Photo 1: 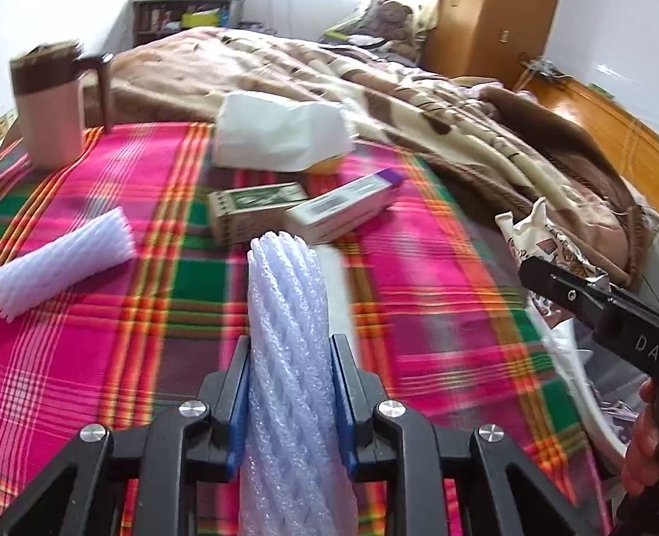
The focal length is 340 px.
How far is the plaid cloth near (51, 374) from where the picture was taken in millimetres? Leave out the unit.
132
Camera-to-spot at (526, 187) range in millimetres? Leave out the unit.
623
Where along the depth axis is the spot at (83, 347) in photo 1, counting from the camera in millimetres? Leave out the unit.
151
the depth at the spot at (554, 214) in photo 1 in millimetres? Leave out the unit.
637
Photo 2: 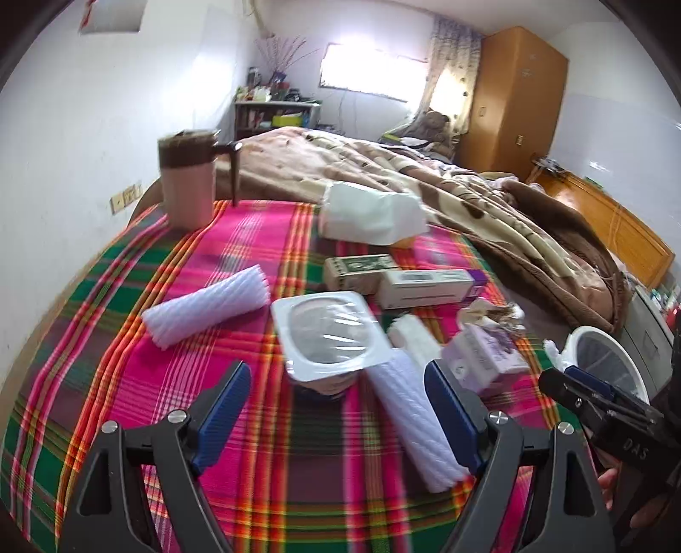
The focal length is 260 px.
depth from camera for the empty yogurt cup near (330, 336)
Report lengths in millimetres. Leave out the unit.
151
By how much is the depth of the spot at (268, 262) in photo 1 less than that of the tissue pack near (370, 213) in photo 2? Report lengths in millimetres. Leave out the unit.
202
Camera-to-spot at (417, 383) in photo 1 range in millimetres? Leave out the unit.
195
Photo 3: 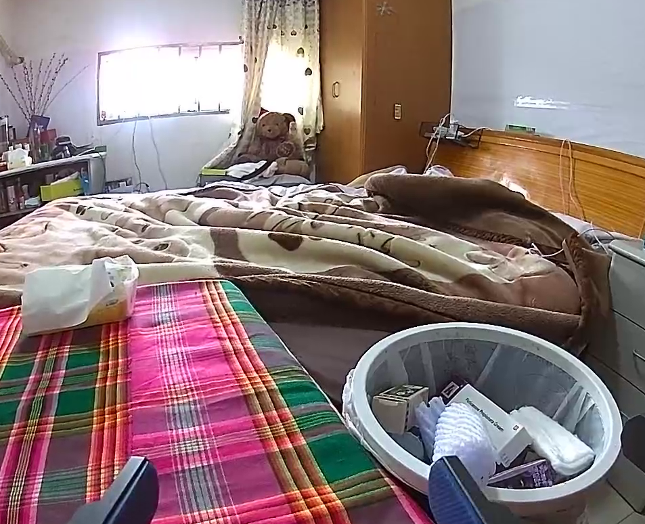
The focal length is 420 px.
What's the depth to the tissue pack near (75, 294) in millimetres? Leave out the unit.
401
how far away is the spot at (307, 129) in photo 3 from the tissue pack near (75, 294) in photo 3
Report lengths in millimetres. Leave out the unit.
2503
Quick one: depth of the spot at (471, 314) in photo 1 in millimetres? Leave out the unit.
248
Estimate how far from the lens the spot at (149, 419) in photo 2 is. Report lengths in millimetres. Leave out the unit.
132
